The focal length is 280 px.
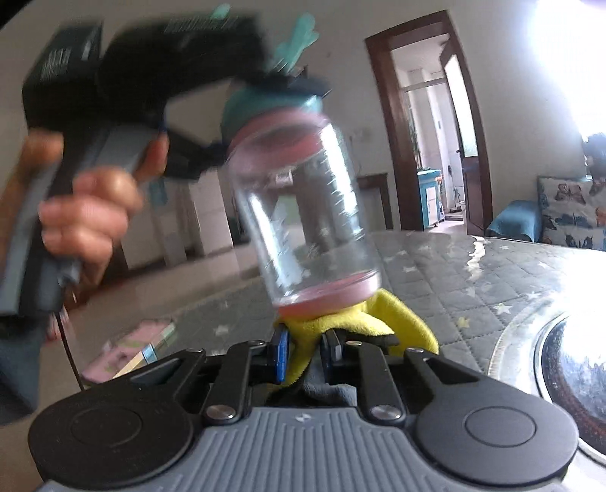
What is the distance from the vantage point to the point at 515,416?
4.3cm

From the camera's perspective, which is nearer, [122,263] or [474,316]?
[474,316]

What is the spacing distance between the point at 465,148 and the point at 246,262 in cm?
275.0

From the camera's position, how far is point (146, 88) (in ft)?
0.41

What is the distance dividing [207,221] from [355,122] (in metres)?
2.51

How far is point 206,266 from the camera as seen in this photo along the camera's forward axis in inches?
139.42

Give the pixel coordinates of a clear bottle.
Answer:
(303, 212)

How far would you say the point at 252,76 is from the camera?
0.14 meters

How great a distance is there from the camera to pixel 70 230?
4.13 inches

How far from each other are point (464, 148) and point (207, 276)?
10.285 ft

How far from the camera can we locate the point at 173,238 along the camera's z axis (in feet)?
13.14

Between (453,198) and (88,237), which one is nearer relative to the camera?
(88,237)

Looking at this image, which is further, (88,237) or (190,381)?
(88,237)

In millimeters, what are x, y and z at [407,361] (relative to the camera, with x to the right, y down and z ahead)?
(34, 32, 82)

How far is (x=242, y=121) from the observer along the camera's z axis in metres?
0.16

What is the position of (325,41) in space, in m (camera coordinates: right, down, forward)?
(0.257, -2.364, 2.333)

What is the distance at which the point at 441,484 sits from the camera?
0.107 feet

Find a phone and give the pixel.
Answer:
(128, 352)

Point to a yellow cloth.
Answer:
(378, 318)

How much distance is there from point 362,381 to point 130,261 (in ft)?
14.64
